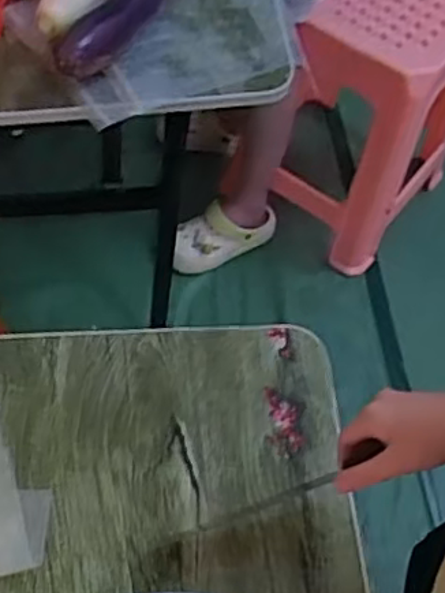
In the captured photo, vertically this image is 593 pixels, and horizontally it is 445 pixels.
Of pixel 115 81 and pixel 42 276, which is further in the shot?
pixel 42 276

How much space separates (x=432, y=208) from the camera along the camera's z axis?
2202 millimetres

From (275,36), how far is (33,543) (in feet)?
2.437

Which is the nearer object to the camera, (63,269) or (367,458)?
(367,458)

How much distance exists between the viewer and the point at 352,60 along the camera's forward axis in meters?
1.473

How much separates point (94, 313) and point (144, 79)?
0.837 metres

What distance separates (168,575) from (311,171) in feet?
5.285

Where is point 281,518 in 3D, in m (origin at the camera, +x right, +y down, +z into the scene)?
(0.057, 0.210, 0.727)

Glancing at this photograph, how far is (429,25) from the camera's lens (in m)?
1.560

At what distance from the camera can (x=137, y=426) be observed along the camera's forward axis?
758 mm

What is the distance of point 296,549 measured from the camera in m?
0.718

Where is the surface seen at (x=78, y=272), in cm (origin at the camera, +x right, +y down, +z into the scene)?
(-30.8, -4.9, 165.8)

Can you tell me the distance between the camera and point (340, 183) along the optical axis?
2236 millimetres

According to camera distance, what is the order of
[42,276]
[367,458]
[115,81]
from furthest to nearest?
[42,276]
[115,81]
[367,458]

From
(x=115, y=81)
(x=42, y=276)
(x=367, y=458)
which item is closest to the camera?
(x=367, y=458)

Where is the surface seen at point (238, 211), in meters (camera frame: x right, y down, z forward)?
(0.026, -0.172, 1.735)

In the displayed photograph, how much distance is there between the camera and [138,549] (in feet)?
2.272

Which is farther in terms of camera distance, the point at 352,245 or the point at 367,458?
the point at 352,245

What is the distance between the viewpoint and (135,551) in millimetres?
690

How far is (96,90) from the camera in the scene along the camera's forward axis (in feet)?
3.194

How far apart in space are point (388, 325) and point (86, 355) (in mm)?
1250

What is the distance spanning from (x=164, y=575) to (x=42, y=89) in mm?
600

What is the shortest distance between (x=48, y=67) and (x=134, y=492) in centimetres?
52.9
